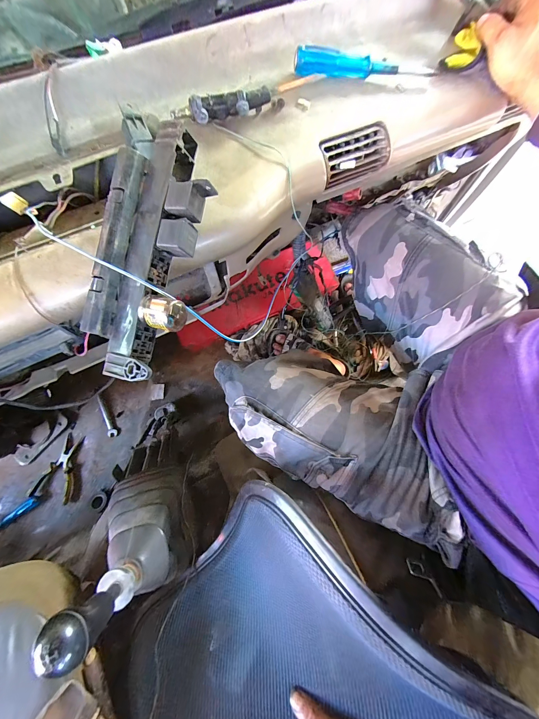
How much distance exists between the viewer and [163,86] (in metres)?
0.35

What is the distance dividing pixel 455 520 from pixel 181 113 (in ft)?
2.02

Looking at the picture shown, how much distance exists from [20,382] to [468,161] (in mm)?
979

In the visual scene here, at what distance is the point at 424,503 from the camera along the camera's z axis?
35.7 centimetres

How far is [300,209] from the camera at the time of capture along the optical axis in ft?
1.36

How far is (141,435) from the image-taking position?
2.586 ft

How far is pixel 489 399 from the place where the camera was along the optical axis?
291mm

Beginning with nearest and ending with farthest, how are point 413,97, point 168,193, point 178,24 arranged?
point 168,193
point 413,97
point 178,24

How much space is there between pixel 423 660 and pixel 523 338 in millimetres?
326

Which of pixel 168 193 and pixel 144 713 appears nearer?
pixel 168 193

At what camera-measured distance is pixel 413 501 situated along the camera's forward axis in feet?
1.18

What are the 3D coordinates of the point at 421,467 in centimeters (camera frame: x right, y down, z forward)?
(20.5, 14.5, 36.3)

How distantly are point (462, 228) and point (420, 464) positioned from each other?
1017 millimetres

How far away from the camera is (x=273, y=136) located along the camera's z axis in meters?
0.34

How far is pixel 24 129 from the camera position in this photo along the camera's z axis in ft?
1.06

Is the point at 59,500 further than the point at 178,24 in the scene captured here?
No

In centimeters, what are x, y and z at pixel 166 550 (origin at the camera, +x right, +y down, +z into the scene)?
(-15.2, 28.0, 39.5)

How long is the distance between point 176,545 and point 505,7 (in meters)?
0.90

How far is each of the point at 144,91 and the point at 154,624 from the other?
2.459ft

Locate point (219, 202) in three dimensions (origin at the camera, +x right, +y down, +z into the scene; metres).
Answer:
(-0.060, -0.185, 0.318)

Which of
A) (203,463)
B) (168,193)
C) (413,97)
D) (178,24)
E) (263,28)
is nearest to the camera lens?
(168,193)

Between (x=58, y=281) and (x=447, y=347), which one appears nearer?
(x=58, y=281)

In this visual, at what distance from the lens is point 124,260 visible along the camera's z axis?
27.4 centimetres
